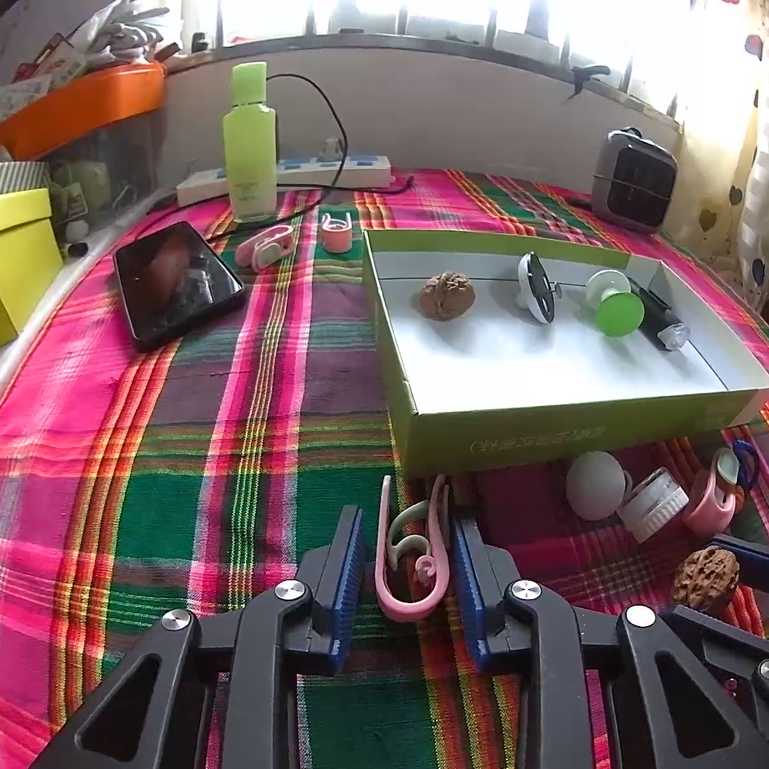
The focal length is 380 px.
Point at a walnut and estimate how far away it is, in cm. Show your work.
Location: (448, 294)
Edges: (420, 307), (472, 285)
Apparent size = sqrt((472 - 420)^2 + (307 - 285)^2) = 56 px
Actual size ≈ 3.0 cm
Depth = focal length * actual size / apparent size = 380 * 3.0 / 56 = 20.4 cm
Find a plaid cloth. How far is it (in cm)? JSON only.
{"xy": [128, 487], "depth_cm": 12.5}
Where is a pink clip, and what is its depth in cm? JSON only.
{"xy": [263, 249], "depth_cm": 21.9}
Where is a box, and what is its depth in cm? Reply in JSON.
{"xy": [483, 389], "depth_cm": 17.2}
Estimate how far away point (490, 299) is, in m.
0.221
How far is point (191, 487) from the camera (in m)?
0.129
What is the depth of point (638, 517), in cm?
11.8
